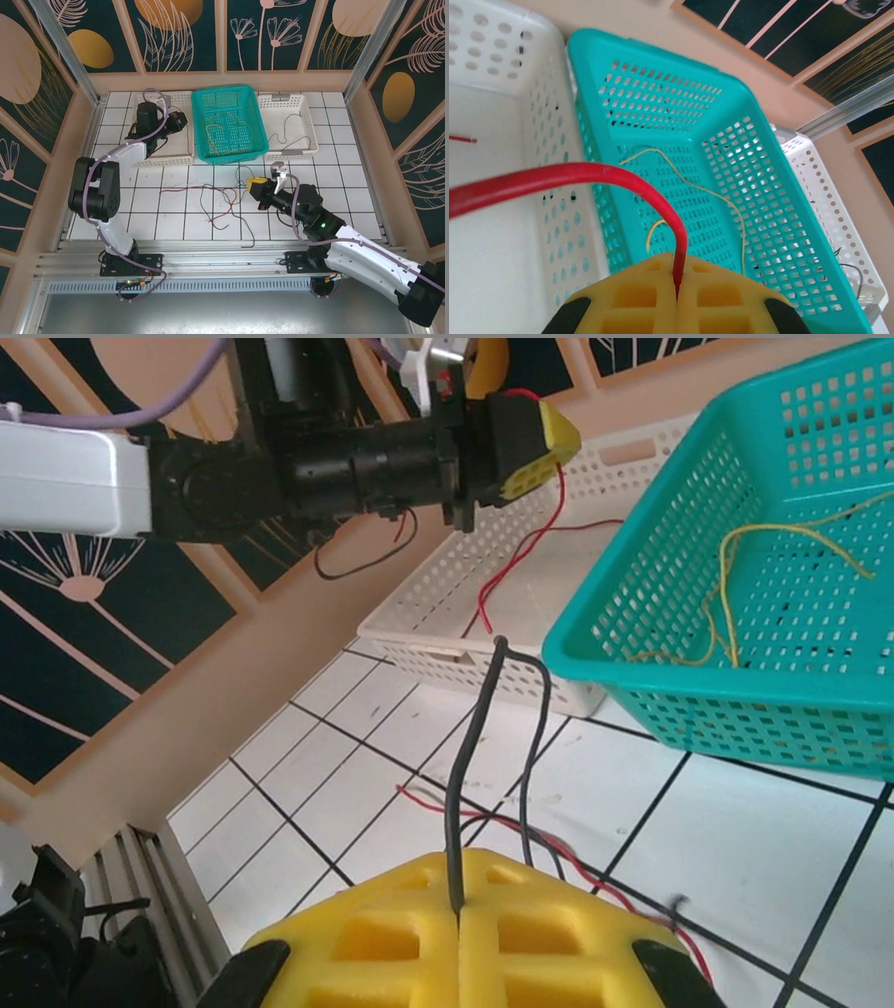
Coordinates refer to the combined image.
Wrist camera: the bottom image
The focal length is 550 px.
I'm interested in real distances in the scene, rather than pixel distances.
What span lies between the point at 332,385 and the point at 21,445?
16.8 cm

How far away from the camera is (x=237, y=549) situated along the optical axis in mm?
726

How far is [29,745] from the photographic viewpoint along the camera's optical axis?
2.044 ft

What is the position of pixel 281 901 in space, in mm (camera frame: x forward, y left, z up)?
(440, 132, -178)

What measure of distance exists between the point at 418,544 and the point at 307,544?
0.605 ft

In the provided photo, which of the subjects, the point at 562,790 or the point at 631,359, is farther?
the point at 631,359

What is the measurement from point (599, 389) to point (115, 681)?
690 millimetres

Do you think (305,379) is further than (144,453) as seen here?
Yes

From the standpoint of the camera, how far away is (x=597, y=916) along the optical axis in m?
0.068

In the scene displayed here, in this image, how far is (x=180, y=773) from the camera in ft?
2.368

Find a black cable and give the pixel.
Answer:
[468,757]

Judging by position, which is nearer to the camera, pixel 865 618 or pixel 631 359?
pixel 865 618

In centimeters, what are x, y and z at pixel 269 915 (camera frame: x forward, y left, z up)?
(43.3, 14.0, -18.7)

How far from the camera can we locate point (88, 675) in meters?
0.646

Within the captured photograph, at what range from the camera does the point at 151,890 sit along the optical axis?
1.803 feet

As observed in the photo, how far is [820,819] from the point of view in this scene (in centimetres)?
27.6

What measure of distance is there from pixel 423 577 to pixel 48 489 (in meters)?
0.357

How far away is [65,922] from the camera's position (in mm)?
368
